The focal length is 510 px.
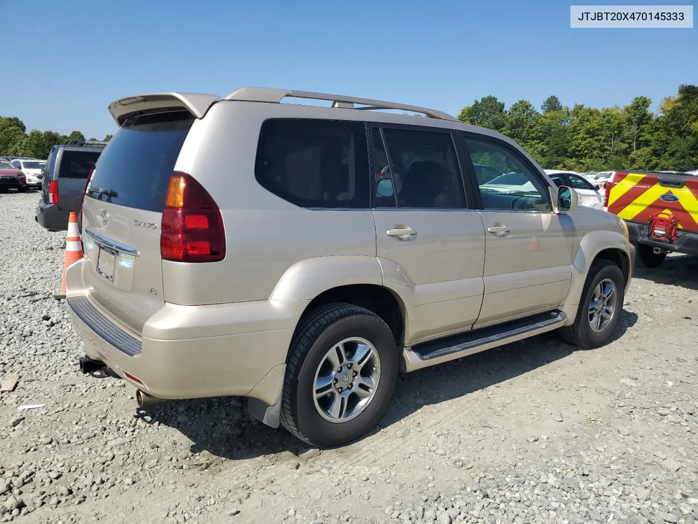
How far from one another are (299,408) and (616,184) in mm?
7282

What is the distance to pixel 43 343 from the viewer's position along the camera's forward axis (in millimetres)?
4527

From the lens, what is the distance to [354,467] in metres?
2.89

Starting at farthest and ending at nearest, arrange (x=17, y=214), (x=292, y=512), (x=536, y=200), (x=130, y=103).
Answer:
(x=17, y=214) → (x=536, y=200) → (x=130, y=103) → (x=292, y=512)

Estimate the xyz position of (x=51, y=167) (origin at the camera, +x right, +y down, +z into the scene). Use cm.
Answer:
(-558, -176, 962)

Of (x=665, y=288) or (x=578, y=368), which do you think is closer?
(x=578, y=368)

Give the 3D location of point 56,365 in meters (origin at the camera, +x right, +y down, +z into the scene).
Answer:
(-2.34, 0.83, 4.11)

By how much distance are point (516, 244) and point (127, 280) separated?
8.87ft

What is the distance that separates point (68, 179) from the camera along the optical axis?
9.49m

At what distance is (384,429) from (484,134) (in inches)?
91.1

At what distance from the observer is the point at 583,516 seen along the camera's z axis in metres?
2.50

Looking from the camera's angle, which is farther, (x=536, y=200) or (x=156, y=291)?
(x=536, y=200)

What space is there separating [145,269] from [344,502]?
1.55 meters

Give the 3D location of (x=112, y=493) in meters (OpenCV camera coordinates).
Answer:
(-1.21, 1.18, 2.62)

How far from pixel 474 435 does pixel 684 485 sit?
1.13 meters

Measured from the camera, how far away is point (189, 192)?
8.06 ft

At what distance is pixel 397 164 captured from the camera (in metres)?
3.32

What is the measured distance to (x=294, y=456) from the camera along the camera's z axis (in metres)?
3.00

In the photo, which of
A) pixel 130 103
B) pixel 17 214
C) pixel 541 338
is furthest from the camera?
pixel 17 214

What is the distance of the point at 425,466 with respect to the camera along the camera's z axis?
2.91 metres

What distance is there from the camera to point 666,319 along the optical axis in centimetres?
592

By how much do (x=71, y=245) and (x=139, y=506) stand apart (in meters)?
3.52
